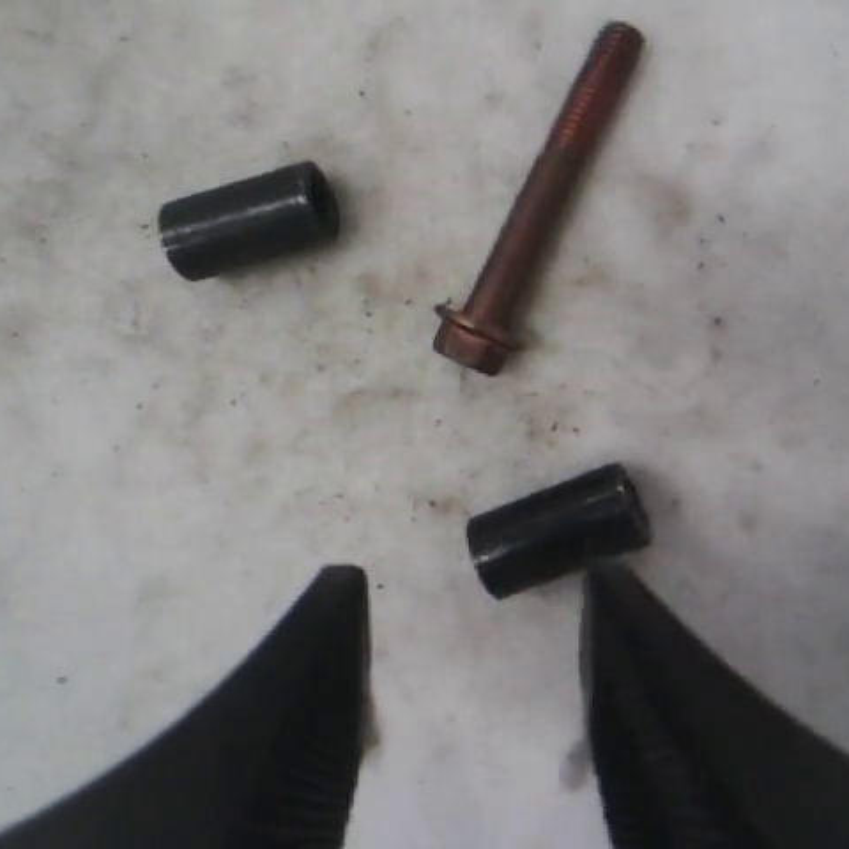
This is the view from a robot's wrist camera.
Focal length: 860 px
Q1. The black sleeve located at [558, 526] from the loose copper bolt located at [535, 195], distance? Answer in a sentence.
A1. The distance of the black sleeve from the loose copper bolt is about 66 mm.

Q2. need width of the black sleeve
Answer in a sentence.
A2. The estimated width of the black sleeve is 17 mm.

Q3. How long is the black sleeve in reality? Answer in a sentence.
A3. Measured along its longest side, the black sleeve is about 36 mm.

